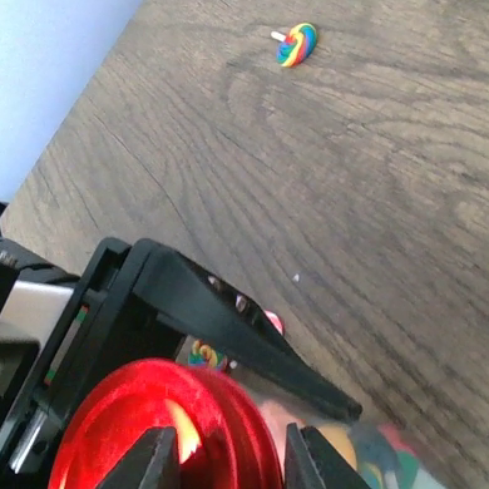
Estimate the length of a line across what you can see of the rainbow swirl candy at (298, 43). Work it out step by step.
Actual size ≈ 2.7 cm
Endpoints: (280, 63), (313, 29)
Size in the image = √((313 - 280)² + (63 - 29)²) = 47 px
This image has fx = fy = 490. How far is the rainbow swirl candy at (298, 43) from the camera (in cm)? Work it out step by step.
Depth = focal length · actual size / size in the image = 490 · 2.7 / 47 = 28.1 cm
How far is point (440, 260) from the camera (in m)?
0.20
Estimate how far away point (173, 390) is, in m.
0.11
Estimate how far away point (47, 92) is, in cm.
56.2
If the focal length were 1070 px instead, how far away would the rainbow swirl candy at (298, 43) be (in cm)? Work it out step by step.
Depth = focal length · actual size / size in the image = 1070 · 2.7 / 47 = 61.5 cm
